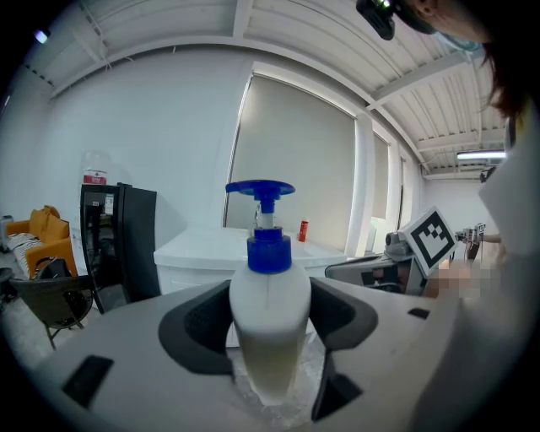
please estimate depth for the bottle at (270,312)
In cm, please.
7.4 cm.
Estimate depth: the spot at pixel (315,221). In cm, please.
138.5 cm.
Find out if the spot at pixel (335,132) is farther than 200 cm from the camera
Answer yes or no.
No.
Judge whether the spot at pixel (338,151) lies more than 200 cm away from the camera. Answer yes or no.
No.
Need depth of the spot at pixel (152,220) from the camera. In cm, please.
72.9 cm.
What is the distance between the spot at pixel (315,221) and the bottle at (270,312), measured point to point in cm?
140.8 cm.
